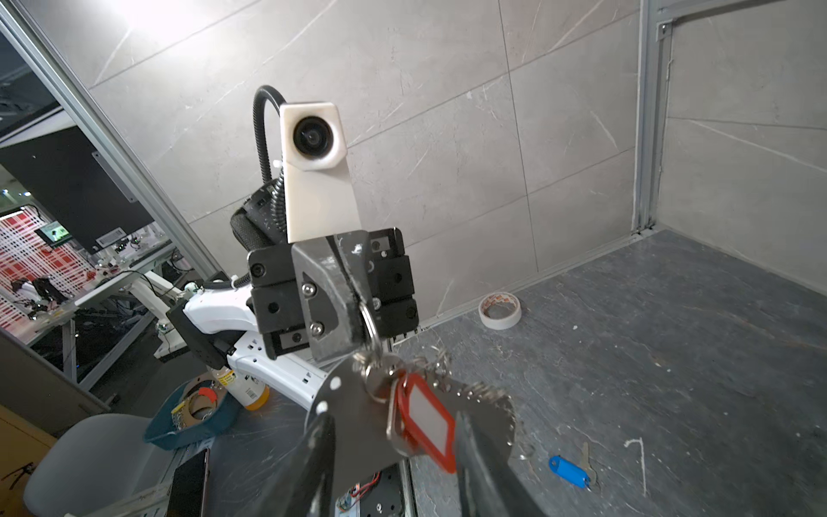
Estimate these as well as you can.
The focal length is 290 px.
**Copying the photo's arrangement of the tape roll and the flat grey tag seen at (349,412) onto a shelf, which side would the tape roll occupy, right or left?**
right

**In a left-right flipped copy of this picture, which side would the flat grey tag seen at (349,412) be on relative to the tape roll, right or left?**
right

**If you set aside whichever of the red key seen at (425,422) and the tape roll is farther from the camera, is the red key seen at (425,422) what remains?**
yes

